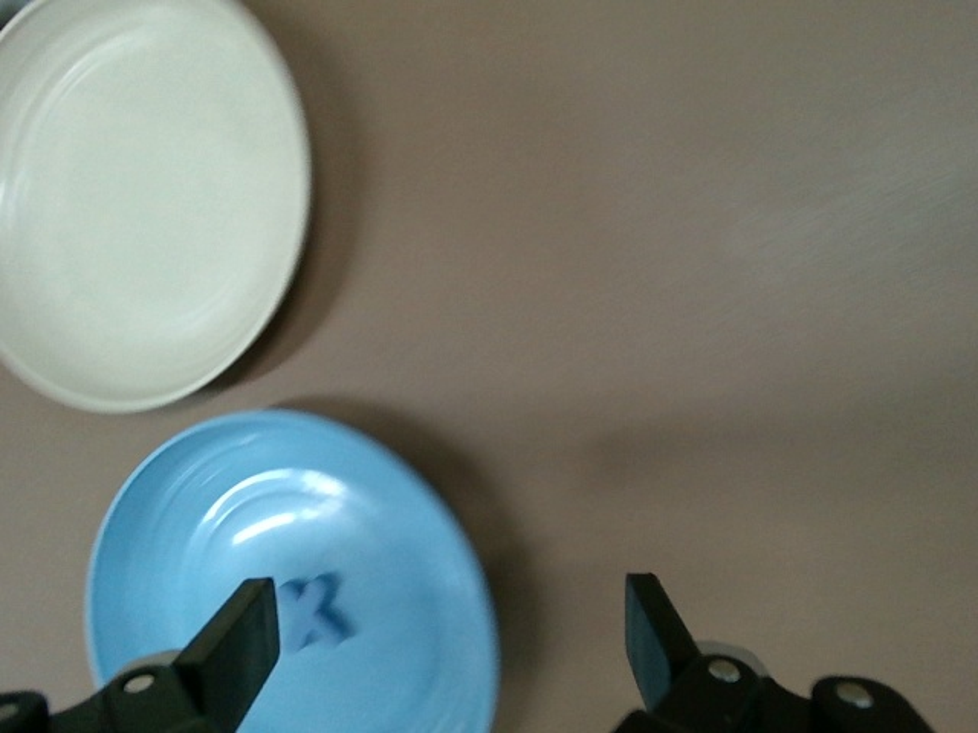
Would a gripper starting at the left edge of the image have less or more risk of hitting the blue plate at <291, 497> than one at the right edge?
More

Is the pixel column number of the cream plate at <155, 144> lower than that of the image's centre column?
Yes

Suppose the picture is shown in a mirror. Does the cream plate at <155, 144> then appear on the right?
Yes

